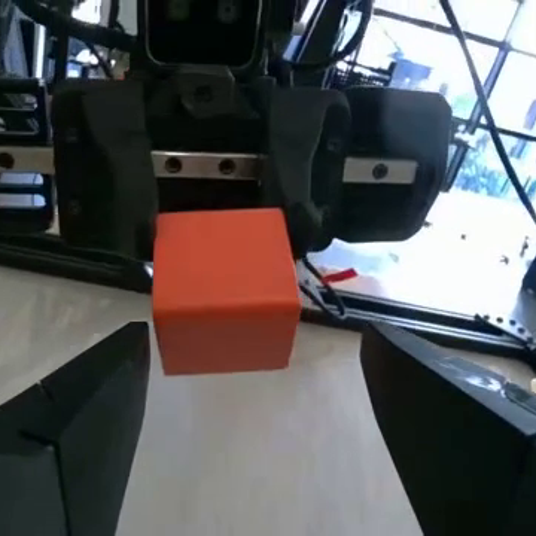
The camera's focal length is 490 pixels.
From this vantage point, how far off is the block at (227, 302)?
about 0.097m
For my lab report, what is the width of the block at (227, 302)?
about 0.029m
